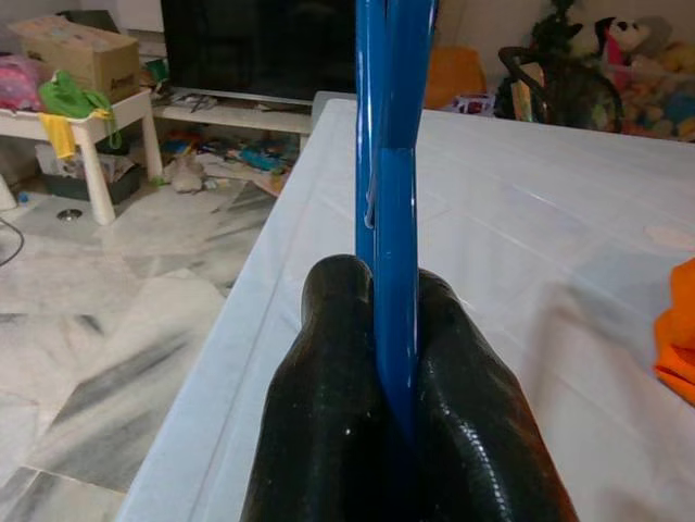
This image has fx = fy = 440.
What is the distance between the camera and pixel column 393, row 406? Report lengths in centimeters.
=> About 6.4 cm
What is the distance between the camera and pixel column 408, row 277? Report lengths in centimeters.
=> About 6.8 cm
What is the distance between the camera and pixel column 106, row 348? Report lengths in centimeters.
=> About 117.4 cm
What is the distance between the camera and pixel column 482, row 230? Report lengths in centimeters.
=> About 40.2 cm
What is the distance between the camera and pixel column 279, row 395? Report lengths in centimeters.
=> About 6.2 cm
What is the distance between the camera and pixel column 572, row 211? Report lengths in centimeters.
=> About 46.4 cm
